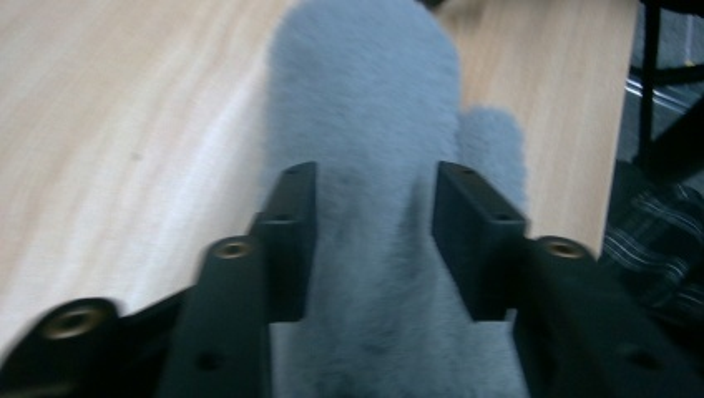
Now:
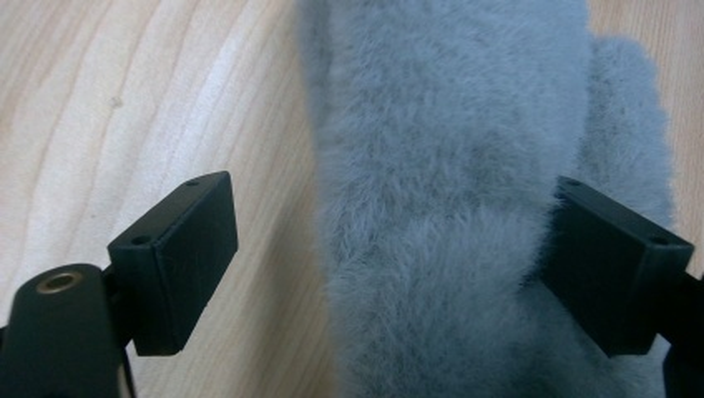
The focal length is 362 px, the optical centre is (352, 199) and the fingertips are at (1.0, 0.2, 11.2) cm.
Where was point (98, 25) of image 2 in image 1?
[130, 101]
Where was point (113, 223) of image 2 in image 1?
[125, 244]
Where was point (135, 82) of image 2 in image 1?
[152, 142]
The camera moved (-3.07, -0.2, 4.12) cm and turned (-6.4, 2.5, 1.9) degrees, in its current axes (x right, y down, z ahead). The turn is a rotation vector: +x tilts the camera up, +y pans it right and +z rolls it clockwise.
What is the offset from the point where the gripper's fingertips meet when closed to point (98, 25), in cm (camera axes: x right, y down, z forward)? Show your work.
Same point in image 1: (130, 101)
Lens distortion: small
With the camera's turn undone = (130, 101) rotated by (6.4, -2.5, -1.9) degrees = (95, 61)
Parallax in y = 61 - 25 = 36 px
Pixels from centre = 61 - 199 = -138 px
Depth = (focal length · move down - pixels from centre · move ahead) / parallax = (362 · (-0.2) - (-138) · 4.12) / 36 = (-72.4 - (-568.56)) / 36 = 496.16 / 36 = 13.8 cm
Right of the camera = (x - centre x) · depth / focal length = (98 - 352) · 13.8 / 362 = -9.7 cm
Down from the camera = (y - centre y) · depth / focal length = (25 - 199) · 13.8 / 362 = -6.6 cm
From the fingertips = (right, down, depth) - fingertips = (-9.7, -6.6, 13.8) - (1.0, 0.2, 11.2) = (-10.7, -6.8, 2.6) cm
Between the fingers? no
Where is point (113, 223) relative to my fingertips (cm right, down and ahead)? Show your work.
Same point in image 1: (125, 244)
Lens distortion: small
With the camera's turn undone = (125, 244) rotated by (6.4, -2.5, -1.9) degrees = (106, 212)
Parallax in y = 212 - 223 = -11 px
Pixels from centre = 212 - 199 = 13 px
Depth = (focal length · move down - pixels from centre · move ahead) / parallax = (362 · (-0.2) - 13 · 4.12) / (-11) = (-72.4 - 53.56) / (-11) = -125.96 / (-11) = 11.5 cm
Right of the camera = (x - centre x) · depth / focal length = (113 - 352) · 11.5 / 362 = -7.6 cm
Down from the camera = (y - centre y) · depth / focal length = (223 - 199) · 11.5 / 362 = 0.8 cm
From the fingertips = (right, down, depth) - fingertips = (-7.6, 0.8, 11.5) - (1.0, 0.2, 11.2) = (-8.6, 0.6, 0.3) cm
Between the fingers? no
